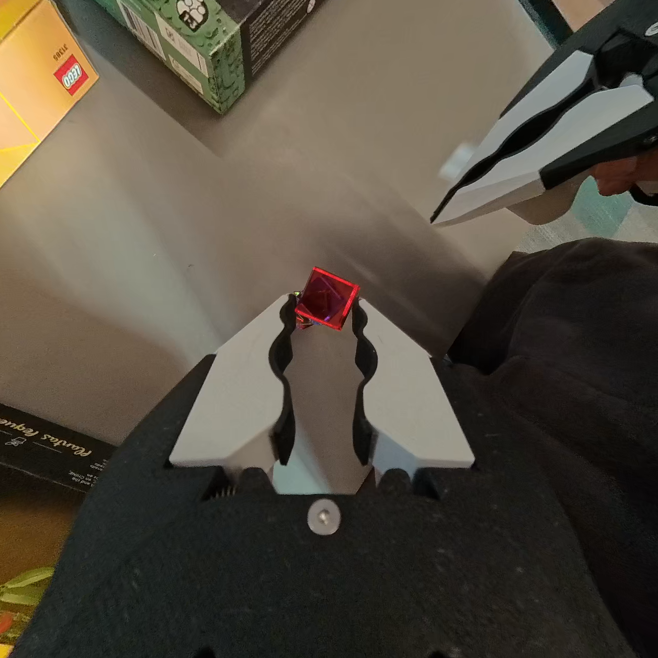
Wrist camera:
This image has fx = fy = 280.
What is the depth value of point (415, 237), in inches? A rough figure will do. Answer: 12 inches
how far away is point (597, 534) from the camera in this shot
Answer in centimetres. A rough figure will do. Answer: 14 centimetres
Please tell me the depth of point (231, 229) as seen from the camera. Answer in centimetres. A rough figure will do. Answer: 25 centimetres
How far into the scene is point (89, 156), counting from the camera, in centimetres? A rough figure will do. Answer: 22 centimetres
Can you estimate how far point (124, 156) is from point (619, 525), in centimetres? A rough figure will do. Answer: 40 centimetres
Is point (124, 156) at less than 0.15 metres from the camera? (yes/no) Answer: no
